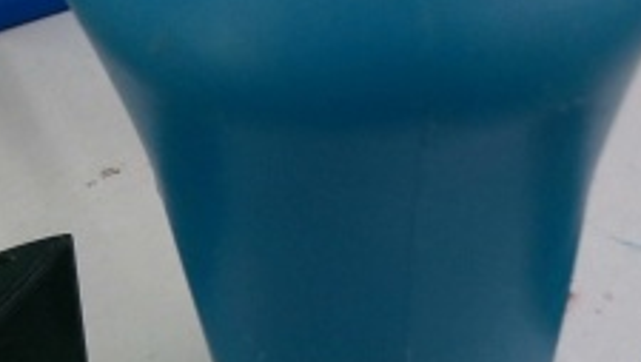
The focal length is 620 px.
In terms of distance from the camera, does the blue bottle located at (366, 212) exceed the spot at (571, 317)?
No
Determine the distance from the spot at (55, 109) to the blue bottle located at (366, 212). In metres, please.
0.319 metres
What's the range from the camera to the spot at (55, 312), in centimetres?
8.4 centimetres
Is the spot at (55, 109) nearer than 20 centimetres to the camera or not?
No
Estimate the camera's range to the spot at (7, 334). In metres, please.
0.072 metres
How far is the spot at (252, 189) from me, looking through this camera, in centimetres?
4.5 centimetres
